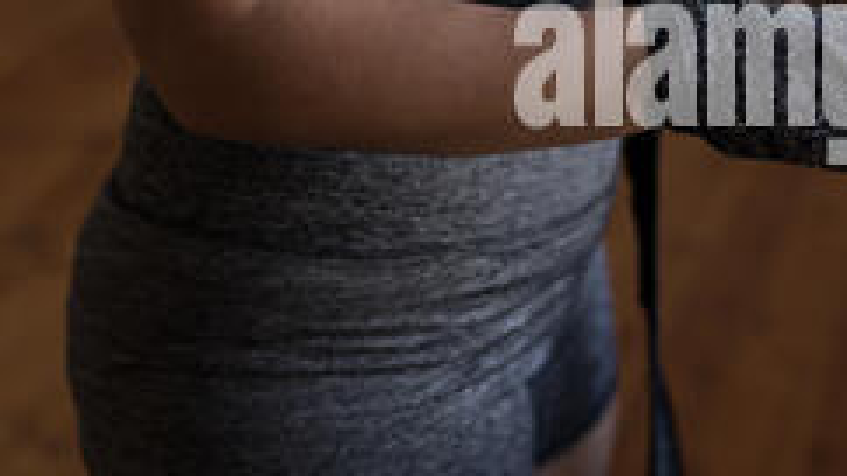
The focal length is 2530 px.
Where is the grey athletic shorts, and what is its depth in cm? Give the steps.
Location: (337, 358)
Opposite edges: (78, 393), (610, 323)
Apparent size = √((610 - 78)² + (393 - 323)²) = 537 px
Actual size ≈ 35.0 cm
Distance = focal length × actual size / apparent size = 2530 × 35.0 / 537 = 164.9 cm
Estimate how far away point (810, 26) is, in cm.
134.6
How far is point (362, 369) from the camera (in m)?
1.639
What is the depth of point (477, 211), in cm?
163.4
